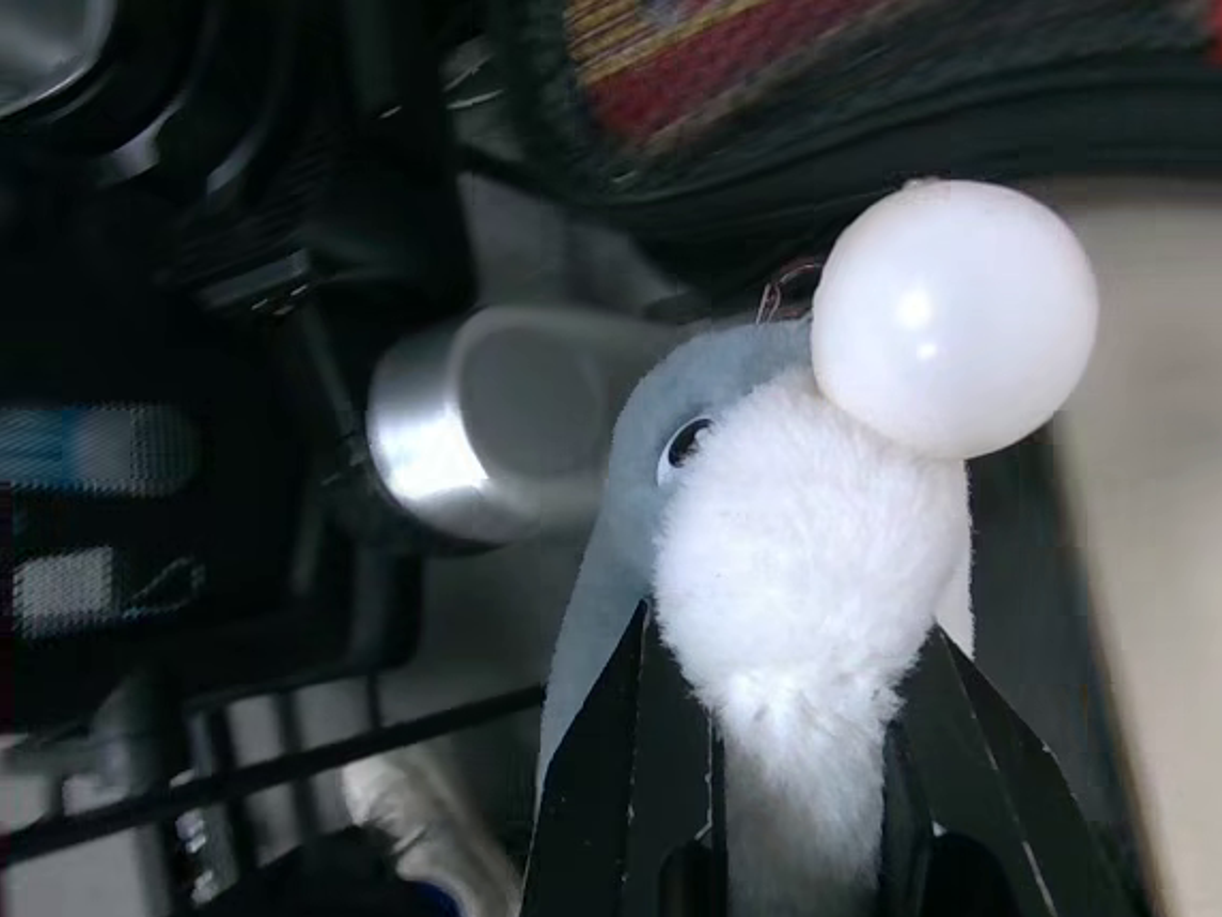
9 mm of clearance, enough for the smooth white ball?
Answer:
Nope
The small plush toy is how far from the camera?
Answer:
Approximately 67 mm
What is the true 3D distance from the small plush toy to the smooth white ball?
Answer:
Approximately 23 mm
